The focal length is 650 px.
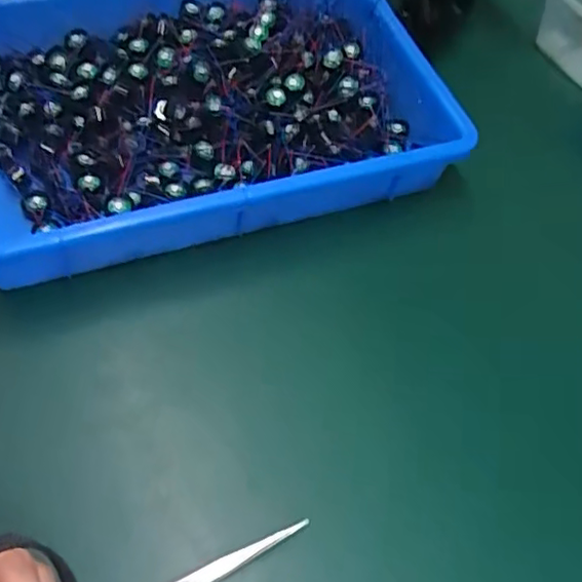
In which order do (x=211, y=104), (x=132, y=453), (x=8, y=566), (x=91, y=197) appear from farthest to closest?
(x=211, y=104) > (x=91, y=197) > (x=132, y=453) > (x=8, y=566)

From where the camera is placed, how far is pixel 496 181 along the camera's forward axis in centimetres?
60.4

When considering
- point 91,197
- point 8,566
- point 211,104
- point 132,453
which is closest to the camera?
point 8,566

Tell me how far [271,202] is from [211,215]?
0.138 feet

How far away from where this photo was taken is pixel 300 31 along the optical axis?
1.782ft

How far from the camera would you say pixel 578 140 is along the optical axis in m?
0.600

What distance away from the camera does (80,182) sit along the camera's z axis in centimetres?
46.0

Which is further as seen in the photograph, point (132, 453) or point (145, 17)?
point (145, 17)

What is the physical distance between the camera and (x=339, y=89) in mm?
534

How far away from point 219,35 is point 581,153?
0.333m

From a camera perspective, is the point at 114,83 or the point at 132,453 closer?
the point at 132,453

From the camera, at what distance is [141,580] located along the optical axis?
351 mm

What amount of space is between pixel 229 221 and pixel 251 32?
0.613 feet

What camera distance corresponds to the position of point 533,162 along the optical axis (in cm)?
60.7

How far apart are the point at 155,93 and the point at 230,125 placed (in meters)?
0.069

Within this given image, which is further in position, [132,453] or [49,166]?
[49,166]

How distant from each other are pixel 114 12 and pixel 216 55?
9.8cm

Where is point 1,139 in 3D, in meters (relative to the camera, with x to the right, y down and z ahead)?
(-0.217, -0.114, 0.478)

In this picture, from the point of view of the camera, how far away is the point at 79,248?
422 millimetres

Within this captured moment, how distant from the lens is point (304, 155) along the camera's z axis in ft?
1.643

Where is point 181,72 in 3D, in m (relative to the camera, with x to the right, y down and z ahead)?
(-0.087, -0.172, 0.510)

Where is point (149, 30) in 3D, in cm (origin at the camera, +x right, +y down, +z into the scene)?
(-11.7, -21.4, 53.3)

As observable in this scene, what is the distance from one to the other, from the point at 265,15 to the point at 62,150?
0.202 m
